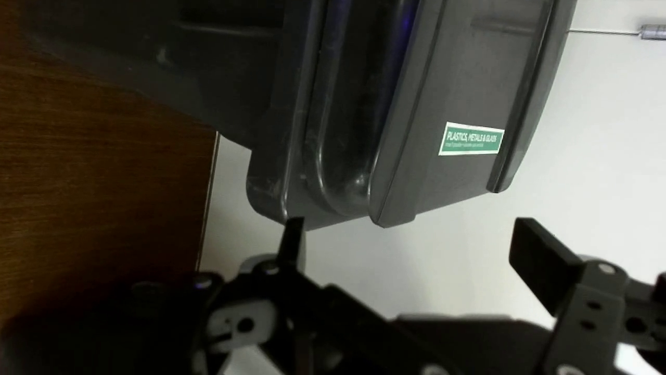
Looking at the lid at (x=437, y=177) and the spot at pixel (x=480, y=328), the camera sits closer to the spot at pixel (x=480, y=328).
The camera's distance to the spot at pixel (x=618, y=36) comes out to twenty-three inches.
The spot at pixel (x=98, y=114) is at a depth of forty-four inches.
